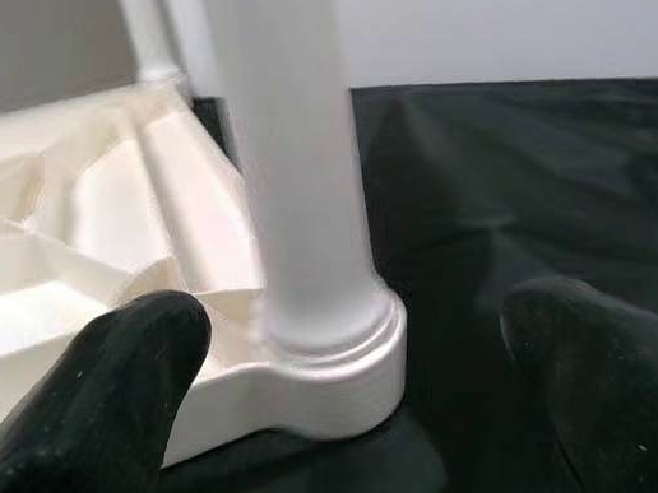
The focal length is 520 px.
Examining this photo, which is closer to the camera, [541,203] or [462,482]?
[462,482]

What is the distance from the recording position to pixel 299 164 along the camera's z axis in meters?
0.15

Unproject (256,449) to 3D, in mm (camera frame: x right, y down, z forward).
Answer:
(-26, 73, 184)

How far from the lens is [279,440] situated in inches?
7.33

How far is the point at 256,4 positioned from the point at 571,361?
0.11 metres

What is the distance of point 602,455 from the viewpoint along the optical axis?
0.07 meters

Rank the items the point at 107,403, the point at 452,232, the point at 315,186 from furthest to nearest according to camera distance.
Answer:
the point at 452,232 → the point at 315,186 → the point at 107,403

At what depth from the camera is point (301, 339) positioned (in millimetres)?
181

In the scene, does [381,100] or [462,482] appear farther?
[381,100]

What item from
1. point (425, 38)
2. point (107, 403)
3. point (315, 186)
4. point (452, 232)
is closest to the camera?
point (107, 403)

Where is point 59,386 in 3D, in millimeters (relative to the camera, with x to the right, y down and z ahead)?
(-34, 18, 63)

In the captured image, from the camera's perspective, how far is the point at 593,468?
7.3cm

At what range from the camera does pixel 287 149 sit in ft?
0.49

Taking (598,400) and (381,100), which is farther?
(381,100)

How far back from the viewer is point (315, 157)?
151mm

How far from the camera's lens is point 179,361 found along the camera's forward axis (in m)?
0.09

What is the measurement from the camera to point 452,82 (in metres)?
0.52

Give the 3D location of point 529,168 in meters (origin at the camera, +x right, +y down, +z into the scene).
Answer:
(0.142, -0.055, 0.369)

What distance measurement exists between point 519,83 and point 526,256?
0.983 ft

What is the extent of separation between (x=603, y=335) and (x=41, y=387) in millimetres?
76

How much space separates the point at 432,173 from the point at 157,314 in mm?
315

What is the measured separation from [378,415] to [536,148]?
11.50 inches

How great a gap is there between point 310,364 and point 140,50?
0.54 metres
